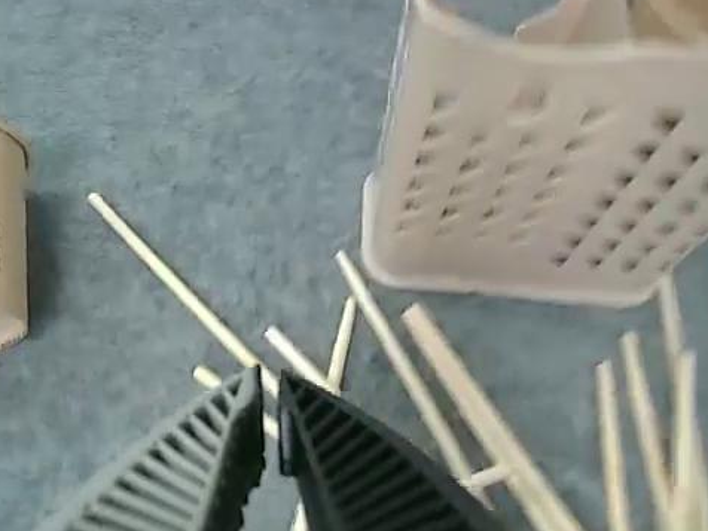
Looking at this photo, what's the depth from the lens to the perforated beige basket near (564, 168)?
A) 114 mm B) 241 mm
B
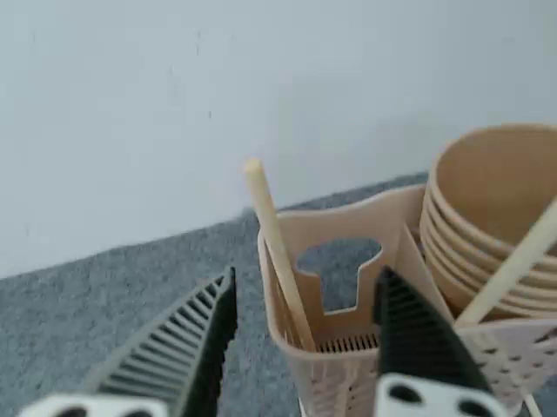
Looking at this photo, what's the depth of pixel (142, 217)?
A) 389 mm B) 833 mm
A
